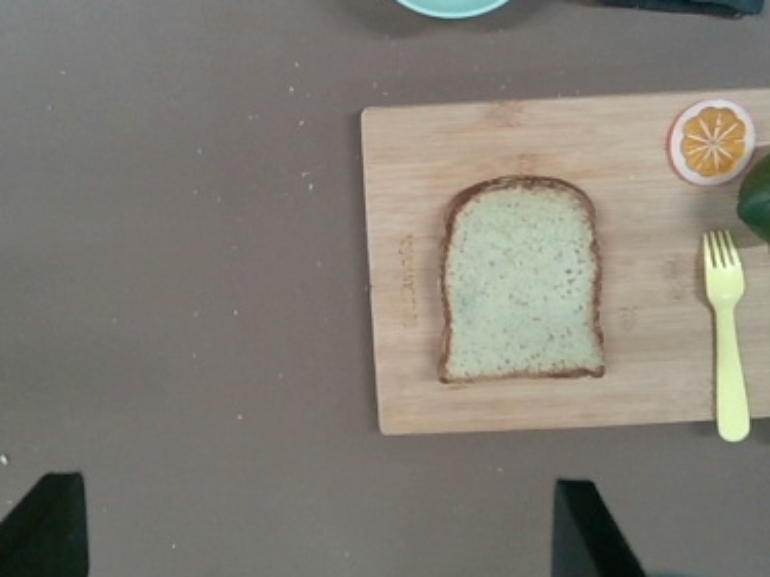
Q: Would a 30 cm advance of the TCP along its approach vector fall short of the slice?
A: Yes
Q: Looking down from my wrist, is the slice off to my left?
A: No
